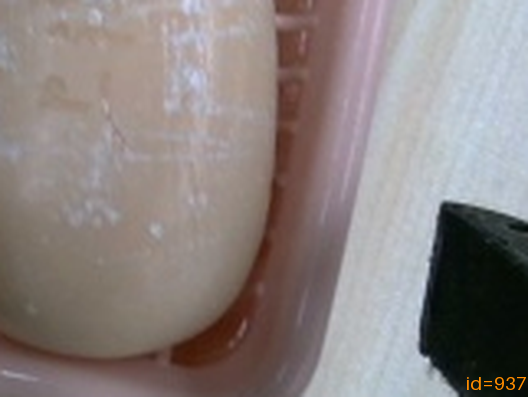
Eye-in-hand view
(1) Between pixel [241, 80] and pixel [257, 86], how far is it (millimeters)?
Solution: ~3mm
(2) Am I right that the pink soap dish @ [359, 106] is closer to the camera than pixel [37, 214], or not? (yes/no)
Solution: no
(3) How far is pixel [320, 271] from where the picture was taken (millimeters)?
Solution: ~121mm
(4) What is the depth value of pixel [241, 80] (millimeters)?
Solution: ~106mm
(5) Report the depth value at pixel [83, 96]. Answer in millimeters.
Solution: ~99mm
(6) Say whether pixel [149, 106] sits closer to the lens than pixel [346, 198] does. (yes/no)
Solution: yes
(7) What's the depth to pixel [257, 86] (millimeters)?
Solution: ~108mm
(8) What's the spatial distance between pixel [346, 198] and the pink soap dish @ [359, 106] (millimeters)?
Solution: ~15mm
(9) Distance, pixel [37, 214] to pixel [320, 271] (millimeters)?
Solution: ~48mm
